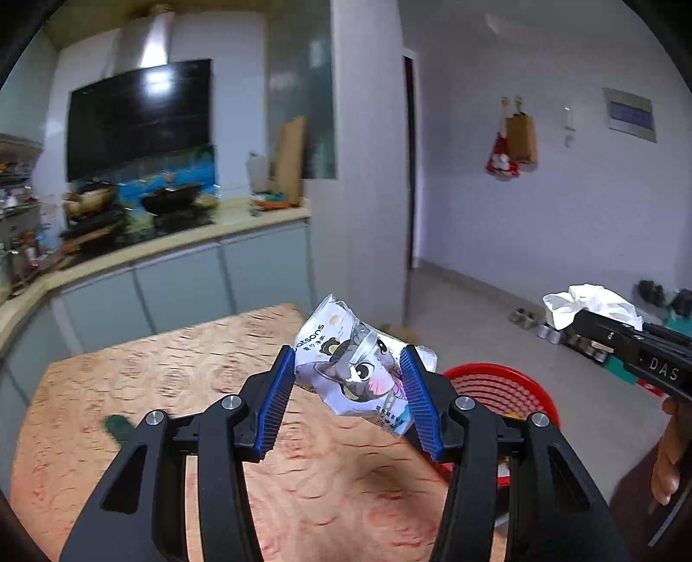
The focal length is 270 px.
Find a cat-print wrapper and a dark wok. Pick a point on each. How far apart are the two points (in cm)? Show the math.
Cat-print wrapper: pixel (347, 362), depth ~ 11.9 cm
Dark wok: pixel (167, 199), depth ~ 84.6 cm
Difference across the image ~ 80.8 cm
Depth difference = 84.6 - 11.9 = 72.7 cm
Total distance = sqrt(difference across the image**2 + depth difference**2) = sqrt(80.8**2 + 72.7**2) = 108.7 cm
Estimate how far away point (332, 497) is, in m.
0.197
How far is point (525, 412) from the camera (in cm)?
30.8
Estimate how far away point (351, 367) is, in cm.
11.8
